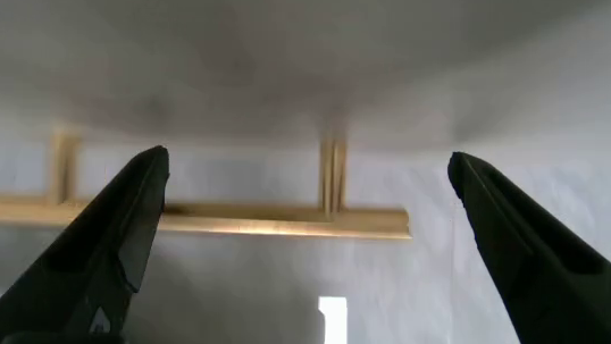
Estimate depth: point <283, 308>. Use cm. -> 55.6 cm.
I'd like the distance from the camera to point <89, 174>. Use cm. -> 53.9 cm.
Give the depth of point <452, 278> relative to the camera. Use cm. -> 57.8 cm.
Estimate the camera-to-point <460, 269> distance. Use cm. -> 58.1 cm.
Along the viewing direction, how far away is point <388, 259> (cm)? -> 57.1 cm.
